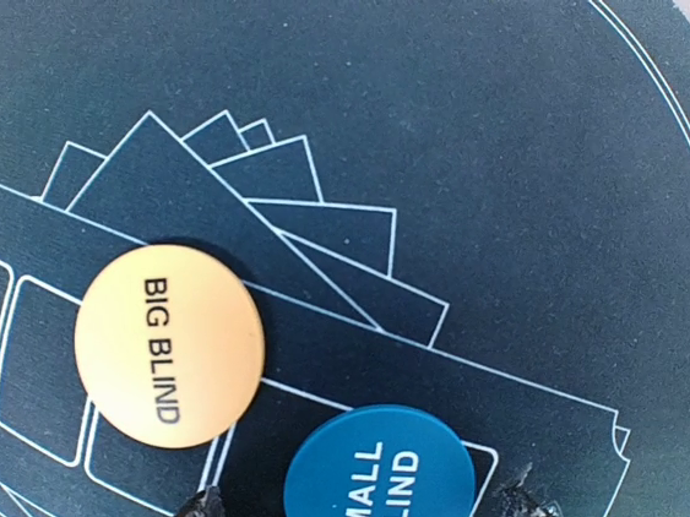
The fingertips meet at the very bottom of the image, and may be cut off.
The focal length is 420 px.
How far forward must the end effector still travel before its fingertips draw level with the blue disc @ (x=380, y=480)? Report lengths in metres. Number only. 0.005
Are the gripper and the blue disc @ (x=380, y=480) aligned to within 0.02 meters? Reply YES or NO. YES
